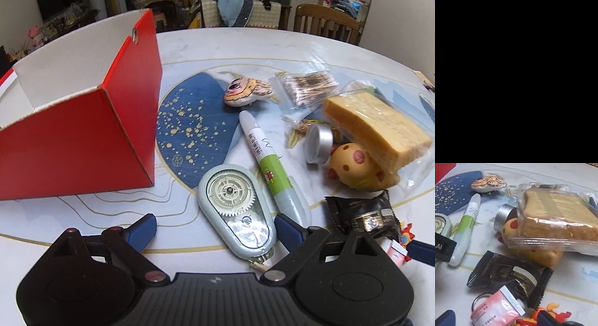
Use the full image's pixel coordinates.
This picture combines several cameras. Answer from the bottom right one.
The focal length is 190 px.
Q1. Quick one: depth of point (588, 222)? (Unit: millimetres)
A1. 178

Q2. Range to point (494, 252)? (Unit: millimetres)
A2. 241

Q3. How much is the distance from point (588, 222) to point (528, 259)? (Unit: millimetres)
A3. 77

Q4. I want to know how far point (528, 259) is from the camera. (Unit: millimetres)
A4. 212

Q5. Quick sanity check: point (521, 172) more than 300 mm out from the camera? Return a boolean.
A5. True

